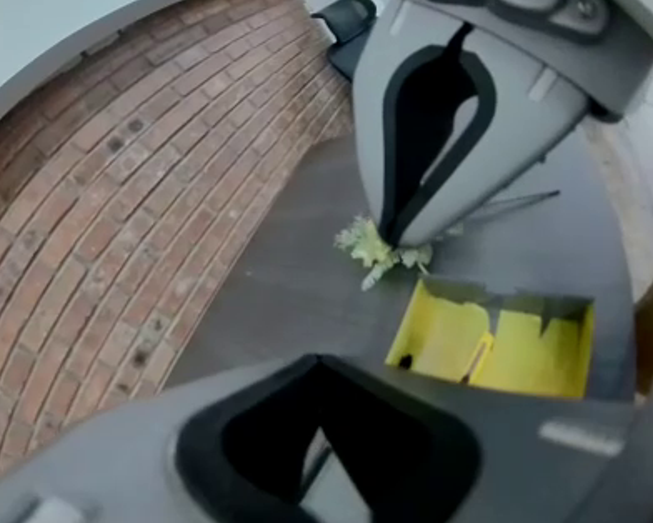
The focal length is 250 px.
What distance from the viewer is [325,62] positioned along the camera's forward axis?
94.9 centimetres

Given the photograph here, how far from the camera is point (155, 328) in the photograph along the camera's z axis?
0.55m

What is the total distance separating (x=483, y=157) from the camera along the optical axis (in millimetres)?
76

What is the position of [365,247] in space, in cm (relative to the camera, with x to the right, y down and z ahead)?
(5.8, -2.1, 37.2)

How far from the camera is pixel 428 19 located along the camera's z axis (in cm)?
6.9

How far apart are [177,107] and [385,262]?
0.66 m

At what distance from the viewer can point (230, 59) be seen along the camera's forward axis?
62.5 cm

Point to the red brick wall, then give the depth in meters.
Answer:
(97, 229), 0.437 meters

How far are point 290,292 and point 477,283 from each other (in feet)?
1.11

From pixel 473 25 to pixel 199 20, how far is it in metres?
0.93

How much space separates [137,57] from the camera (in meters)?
0.42

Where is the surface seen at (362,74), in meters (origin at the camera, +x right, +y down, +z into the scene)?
(0.019, -0.089, 0.102)

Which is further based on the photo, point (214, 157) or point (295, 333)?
point (214, 157)

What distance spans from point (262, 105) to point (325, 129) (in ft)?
1.04

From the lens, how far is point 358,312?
39.4 cm

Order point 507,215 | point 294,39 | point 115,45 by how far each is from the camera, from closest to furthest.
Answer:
point 507,215, point 115,45, point 294,39

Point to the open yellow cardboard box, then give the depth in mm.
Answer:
(495, 343), 258 mm

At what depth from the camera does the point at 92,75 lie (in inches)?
14.07

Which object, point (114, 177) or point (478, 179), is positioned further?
point (114, 177)
